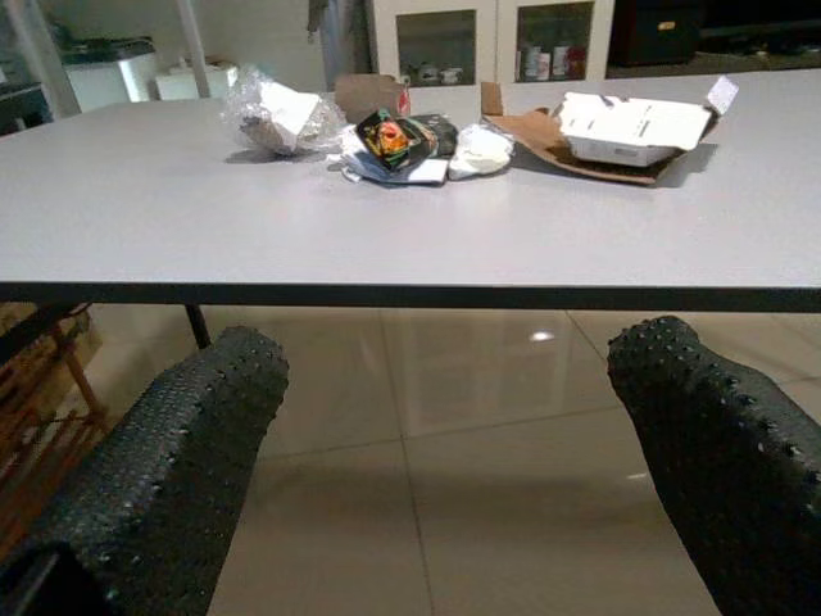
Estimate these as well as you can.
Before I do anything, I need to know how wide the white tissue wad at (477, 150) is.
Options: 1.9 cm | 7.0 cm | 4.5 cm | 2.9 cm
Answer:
4.5 cm
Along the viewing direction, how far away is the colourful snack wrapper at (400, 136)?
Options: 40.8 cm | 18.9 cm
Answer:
40.8 cm
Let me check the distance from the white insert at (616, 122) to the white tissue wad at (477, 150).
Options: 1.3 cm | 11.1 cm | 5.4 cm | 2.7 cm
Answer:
11.1 cm
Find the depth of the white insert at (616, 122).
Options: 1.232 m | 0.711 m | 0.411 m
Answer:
0.411 m
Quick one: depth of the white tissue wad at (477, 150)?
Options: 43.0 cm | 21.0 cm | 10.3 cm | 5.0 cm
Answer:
43.0 cm
